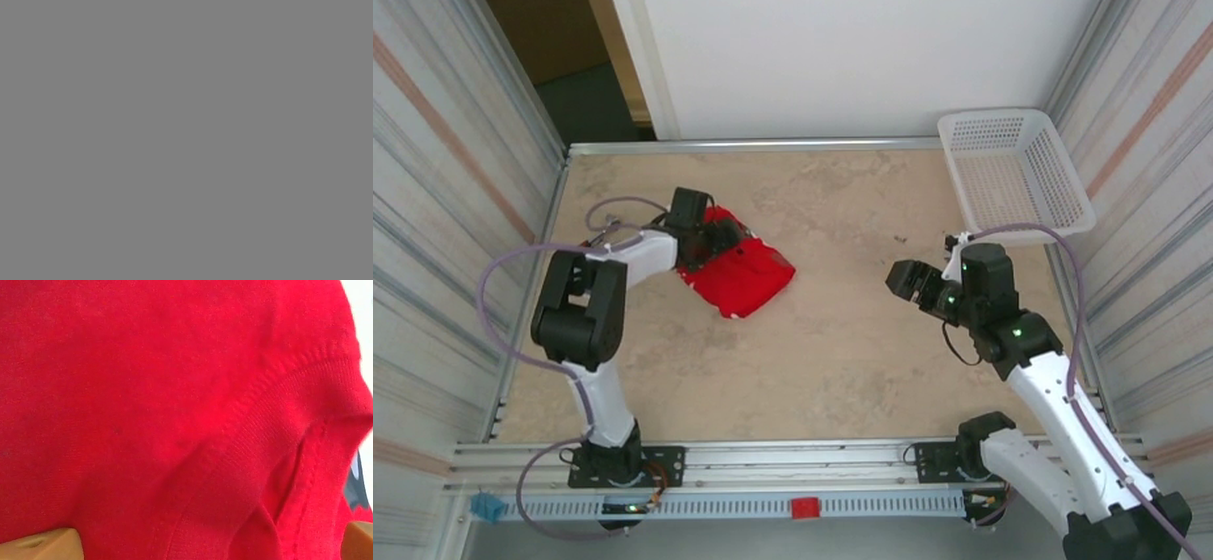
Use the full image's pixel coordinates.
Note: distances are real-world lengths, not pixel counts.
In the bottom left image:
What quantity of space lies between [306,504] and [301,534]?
11 mm

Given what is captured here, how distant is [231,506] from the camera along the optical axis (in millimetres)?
96

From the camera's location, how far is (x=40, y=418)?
0.080 meters

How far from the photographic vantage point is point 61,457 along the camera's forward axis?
8.2 cm

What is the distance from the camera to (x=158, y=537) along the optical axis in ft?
0.288

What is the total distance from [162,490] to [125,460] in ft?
0.046

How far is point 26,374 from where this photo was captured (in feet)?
0.261

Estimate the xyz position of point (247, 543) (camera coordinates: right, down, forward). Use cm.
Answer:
(2.0, 4.0, 10.0)

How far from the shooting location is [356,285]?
0.154 m

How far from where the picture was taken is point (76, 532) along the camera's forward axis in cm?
9.5

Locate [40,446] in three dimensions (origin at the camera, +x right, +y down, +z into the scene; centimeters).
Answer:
(-3.6, 0.7, 8.0)

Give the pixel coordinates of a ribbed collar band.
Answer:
(273,422)

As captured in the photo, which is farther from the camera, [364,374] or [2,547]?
[364,374]

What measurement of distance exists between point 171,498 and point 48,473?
33mm

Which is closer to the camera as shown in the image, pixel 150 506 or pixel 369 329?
pixel 150 506

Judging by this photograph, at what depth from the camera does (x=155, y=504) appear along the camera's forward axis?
89 millimetres
